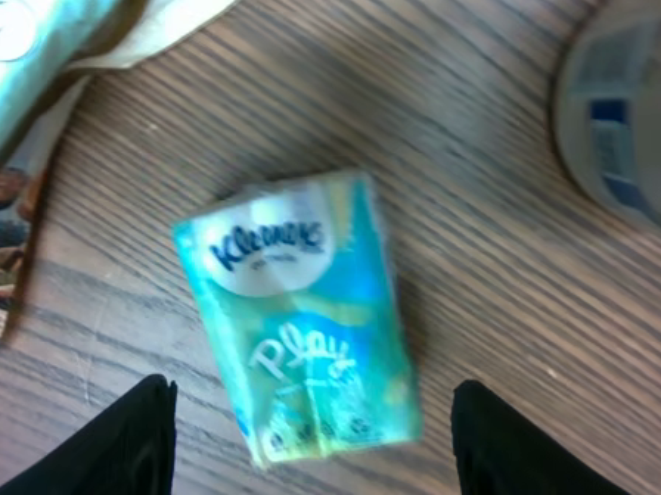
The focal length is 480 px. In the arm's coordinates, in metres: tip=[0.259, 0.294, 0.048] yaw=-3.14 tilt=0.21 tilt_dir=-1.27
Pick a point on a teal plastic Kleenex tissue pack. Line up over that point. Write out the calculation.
Teal plastic Kleenex tissue pack: at (282, 251)
Spot straight below the gripper: (333, 336)
Gap right in the image ≈ -0.013 m
Gap up in the image ≈ 0.022 m
Image right, in the arm's axes = (cos(yaw), sin(yaw)) = (cos(-3.14), sin(-3.14)) = (-1.000, -0.002)
Image up, in the arm's axes = (-sin(yaw), cos(yaw)) = (0.002, -1.000)
Move = gap right × image right + gap up × image up = -0.013 × (-1.000, -0.002) + 0.022 × (0.002, -1.000) = (0.013, -0.022) m
Goal = tip + move = (0.259, 0.294) + (0.013, -0.022) = (0.272, 0.272) m
Distance to move = √(0.013² + (-0.022)²) = 0.026 m
Lined up already (within 0.02 m)? 0.026 ≥ 0.02, so no
